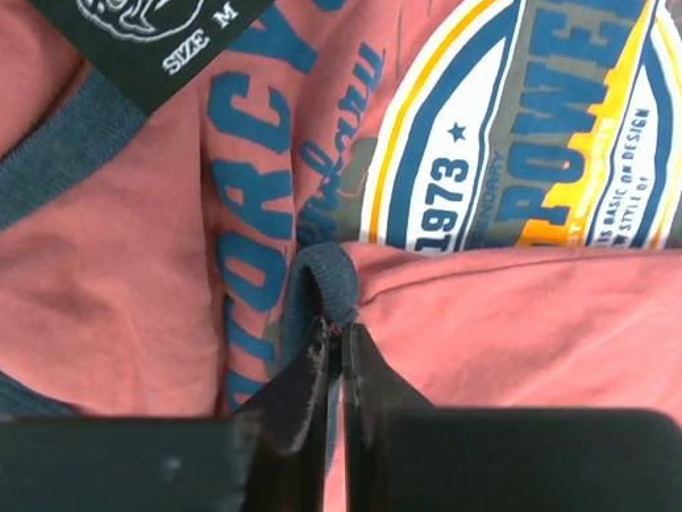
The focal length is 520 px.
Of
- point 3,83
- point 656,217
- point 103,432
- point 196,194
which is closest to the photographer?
point 103,432

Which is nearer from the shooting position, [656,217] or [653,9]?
[653,9]

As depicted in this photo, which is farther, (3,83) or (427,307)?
(427,307)

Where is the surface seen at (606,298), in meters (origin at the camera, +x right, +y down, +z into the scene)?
(0.101, 0.016, 0.193)

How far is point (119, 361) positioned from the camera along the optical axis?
157mm

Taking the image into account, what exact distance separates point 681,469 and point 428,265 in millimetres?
142

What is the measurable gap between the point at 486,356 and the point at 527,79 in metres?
0.099

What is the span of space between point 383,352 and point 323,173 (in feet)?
0.217

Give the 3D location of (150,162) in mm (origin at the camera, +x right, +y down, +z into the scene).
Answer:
(-49, -24, 136)

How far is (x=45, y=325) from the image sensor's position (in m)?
0.144

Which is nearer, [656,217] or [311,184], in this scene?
[311,184]

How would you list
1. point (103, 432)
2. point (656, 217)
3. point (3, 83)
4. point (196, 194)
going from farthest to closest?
point (656, 217) > point (196, 194) > point (3, 83) > point (103, 432)

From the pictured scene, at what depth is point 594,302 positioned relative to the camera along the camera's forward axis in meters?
0.193

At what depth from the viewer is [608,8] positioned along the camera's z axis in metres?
0.164

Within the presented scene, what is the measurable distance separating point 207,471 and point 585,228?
0.628ft

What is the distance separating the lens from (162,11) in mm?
100

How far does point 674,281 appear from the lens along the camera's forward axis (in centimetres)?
19.6

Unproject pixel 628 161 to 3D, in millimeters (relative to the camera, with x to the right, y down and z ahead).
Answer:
(106, -35, 187)

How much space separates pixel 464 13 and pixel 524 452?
0.498 feet

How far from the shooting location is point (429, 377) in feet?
0.630

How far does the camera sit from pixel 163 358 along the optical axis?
15.6 cm

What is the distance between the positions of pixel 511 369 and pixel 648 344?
6.5 cm

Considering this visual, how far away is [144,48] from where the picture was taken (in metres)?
0.101
